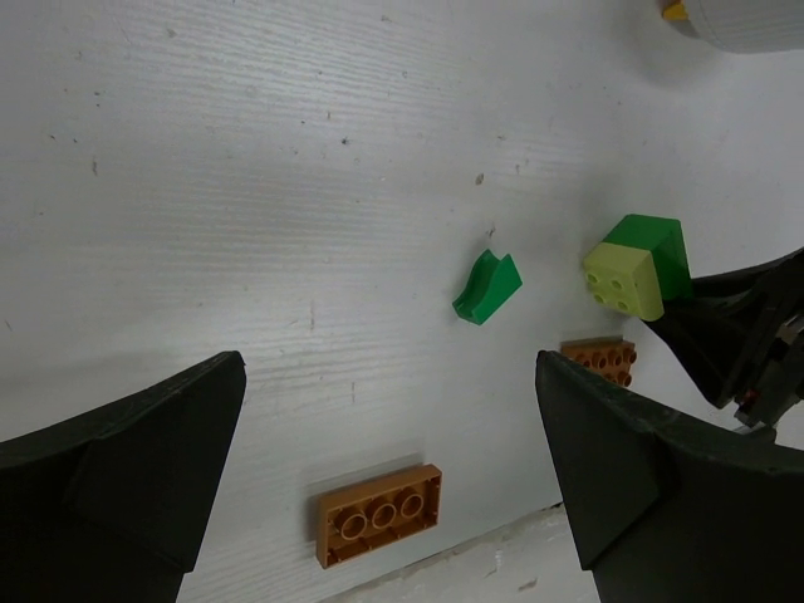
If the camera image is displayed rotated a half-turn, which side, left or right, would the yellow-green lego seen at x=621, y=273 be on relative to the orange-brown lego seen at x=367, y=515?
Left
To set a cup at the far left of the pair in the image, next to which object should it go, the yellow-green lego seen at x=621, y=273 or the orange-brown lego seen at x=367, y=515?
The orange-brown lego
